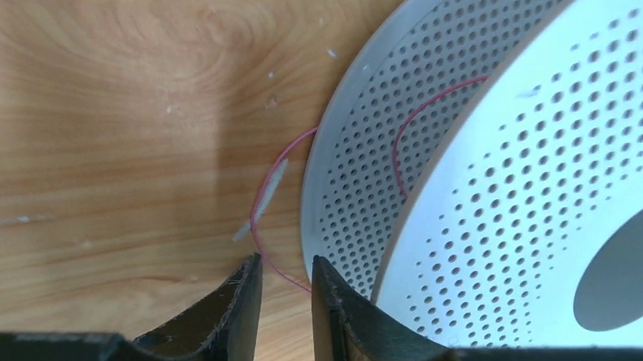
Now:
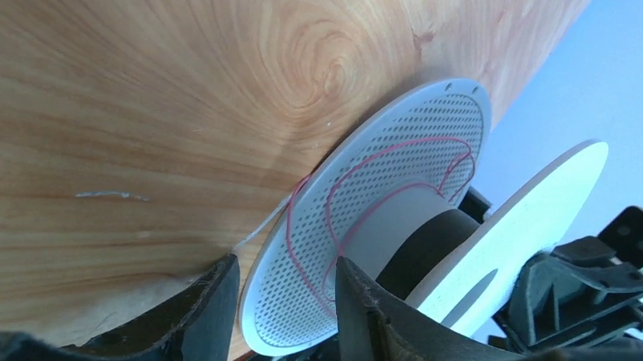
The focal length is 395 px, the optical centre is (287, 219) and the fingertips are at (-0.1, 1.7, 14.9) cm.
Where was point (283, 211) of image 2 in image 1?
[289, 181]
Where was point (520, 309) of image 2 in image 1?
out of view
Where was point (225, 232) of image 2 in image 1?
[198, 225]
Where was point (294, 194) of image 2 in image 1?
[292, 158]
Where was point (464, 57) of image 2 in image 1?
out of view
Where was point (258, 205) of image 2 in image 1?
[228, 188]
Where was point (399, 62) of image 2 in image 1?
out of view
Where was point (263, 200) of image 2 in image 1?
[233, 181]
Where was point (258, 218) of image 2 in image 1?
[243, 201]
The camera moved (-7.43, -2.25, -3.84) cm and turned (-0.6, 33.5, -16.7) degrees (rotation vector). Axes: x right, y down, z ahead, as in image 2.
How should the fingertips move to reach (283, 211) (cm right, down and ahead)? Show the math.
Same point in image 1: (289, 181)
Lens distortion: small
Corrected for the turn = (289, 181) rotated by (0.6, -33.5, 16.7) degrees = (48, 133)
Parallax in x = 48 - 283 = -235 px
Pixels from centre = 48 - 287 = -239 px
Depth = (focal length * move right - pixels from centre * move ahead) / parallax = (395 * (-7.43) - (-239) * (-3.84)) / (-235) = (-2934.85 - 917.76) / (-235) = -3852.61 / (-235) = 16.4 cm
Right of the camera = (x - centre x) * depth / focal length = (283 - 287) * 16.4 / 395 = -0.2 cm
Down from the camera = (y - centre y) * depth / focal length = (211 - 219) * 16.4 / 395 = -0.3 cm
Offset = (right, down, depth) - fingertips = (-0.2, -0.3, 16.4) - (-0.1, 1.7, 14.9) = (-0.1, -2.0, 1.5) cm
Between the fingers? no
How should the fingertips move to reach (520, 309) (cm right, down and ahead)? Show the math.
Same point in image 1: out of view, so can't triangulate
Estimated depth ~ 27.0 cm
Right of the camera ~ 16.1 cm
Down from the camera ~ 6.2 cm
Offset = (right, down, depth) - fingertips = (16.1, 6.2, 27.0) - (-0.1, 1.7, 14.9) = (16.2, 4.5, 12.1) cm
Between the fingers? no
